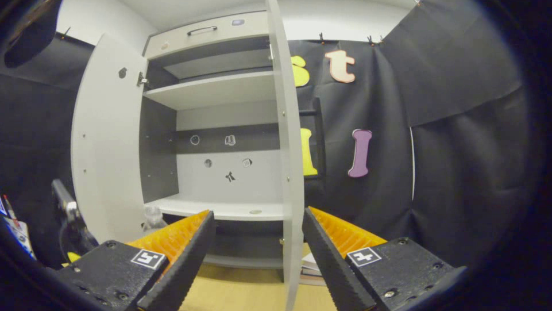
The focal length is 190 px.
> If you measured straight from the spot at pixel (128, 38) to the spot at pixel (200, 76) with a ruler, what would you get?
approx. 130.8 cm
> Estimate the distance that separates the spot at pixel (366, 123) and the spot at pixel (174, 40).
approx. 100.6 cm
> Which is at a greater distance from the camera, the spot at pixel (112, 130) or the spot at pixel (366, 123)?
the spot at pixel (366, 123)
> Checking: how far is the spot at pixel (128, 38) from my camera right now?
approx. 93.7 cm
